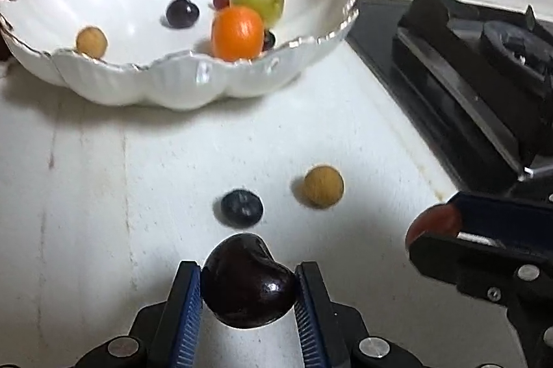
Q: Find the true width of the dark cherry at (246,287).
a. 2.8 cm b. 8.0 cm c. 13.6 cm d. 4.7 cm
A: a
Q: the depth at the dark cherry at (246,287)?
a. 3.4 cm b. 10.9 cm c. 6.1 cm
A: b
